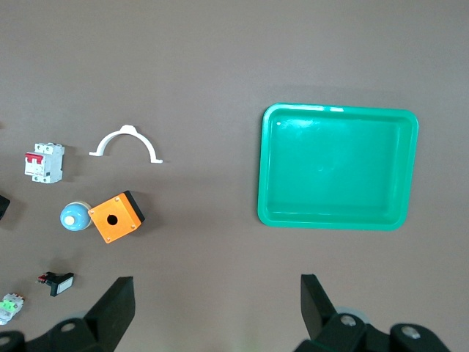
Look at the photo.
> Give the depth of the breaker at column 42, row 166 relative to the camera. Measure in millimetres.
549
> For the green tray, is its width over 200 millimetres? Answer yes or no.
yes
